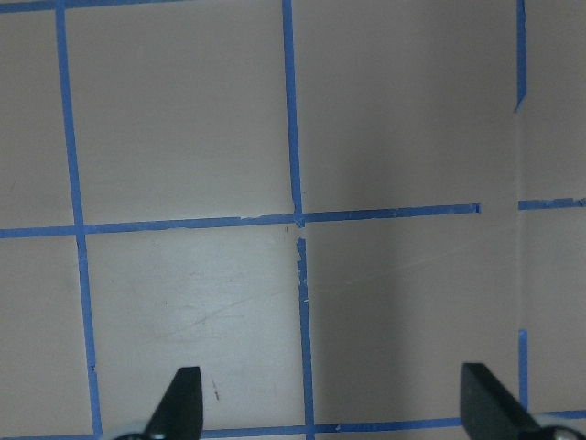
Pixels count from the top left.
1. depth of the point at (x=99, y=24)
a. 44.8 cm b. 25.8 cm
a. 44.8 cm
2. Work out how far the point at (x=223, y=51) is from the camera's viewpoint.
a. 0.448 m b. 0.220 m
a. 0.448 m
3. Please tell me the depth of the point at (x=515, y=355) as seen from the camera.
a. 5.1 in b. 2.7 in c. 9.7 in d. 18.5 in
d. 18.5 in
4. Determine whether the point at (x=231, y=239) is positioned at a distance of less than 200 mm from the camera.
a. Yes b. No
b. No
